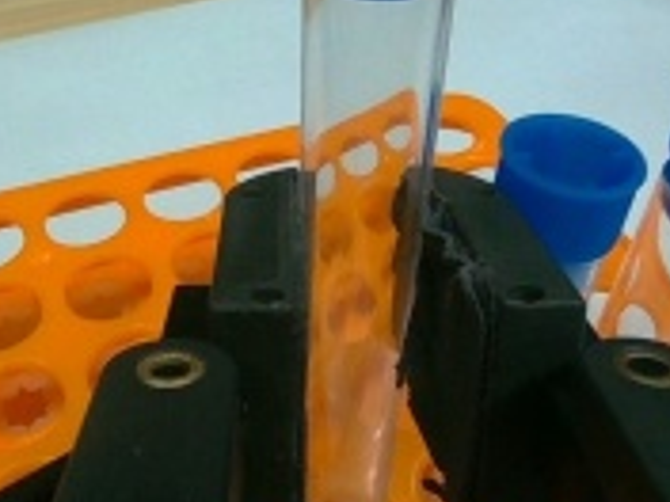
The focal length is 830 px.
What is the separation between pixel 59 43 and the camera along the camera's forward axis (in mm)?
321

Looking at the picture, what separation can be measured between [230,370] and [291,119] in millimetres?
229

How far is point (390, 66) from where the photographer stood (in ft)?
0.218

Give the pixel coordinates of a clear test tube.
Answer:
(371, 195)

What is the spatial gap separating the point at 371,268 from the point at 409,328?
15mm

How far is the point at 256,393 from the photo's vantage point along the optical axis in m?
0.080

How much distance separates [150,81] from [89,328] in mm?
167

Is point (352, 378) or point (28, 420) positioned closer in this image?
point (352, 378)

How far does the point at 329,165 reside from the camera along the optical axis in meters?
0.074

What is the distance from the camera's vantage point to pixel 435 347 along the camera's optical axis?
86 millimetres

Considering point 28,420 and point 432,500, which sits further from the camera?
point 28,420

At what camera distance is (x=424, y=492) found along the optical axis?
0.132m

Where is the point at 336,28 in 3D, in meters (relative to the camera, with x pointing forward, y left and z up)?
(0.065, 0.000, 0.018)

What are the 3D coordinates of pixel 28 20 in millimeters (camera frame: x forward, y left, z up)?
(371, 143, 107)

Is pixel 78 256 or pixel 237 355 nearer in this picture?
pixel 237 355

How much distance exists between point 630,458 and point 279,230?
0.042 metres

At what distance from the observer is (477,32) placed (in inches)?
13.47

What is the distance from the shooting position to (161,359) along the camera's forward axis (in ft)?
0.238
